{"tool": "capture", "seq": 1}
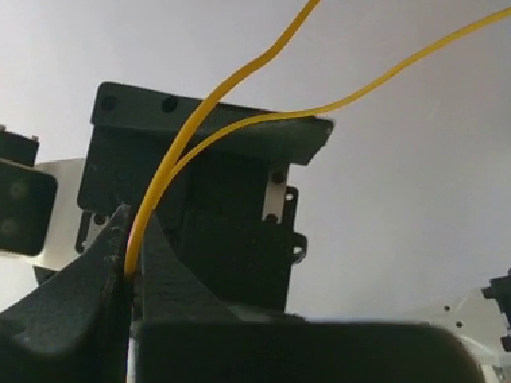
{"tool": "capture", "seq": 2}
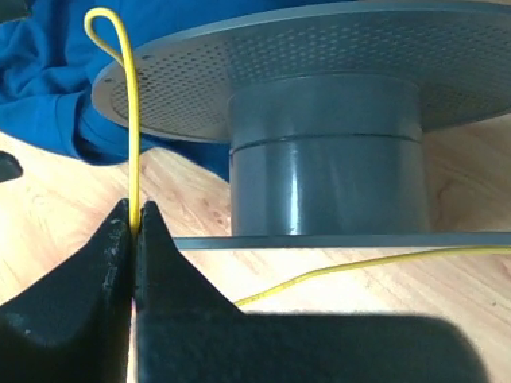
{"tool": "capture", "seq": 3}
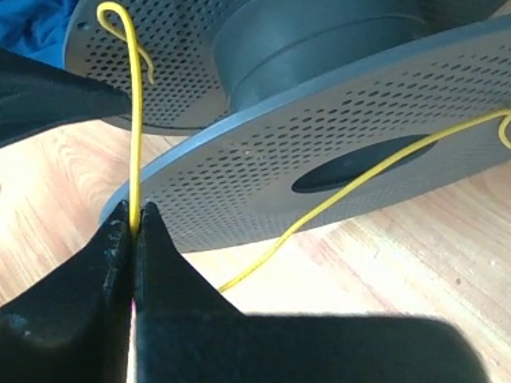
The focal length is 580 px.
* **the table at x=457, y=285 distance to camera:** 30.5 centimetres
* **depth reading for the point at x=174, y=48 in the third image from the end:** 80.5 centimetres
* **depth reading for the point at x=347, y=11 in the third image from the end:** 78.3 centimetres
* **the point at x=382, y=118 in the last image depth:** 16.9 centimetres
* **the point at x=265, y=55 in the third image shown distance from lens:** 19.9 centimetres
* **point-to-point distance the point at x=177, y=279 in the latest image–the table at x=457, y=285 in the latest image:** 24.0 centimetres
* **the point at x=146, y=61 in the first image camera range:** 81.2 centimetres
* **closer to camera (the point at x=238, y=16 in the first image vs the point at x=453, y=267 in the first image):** the point at x=238, y=16 in the first image
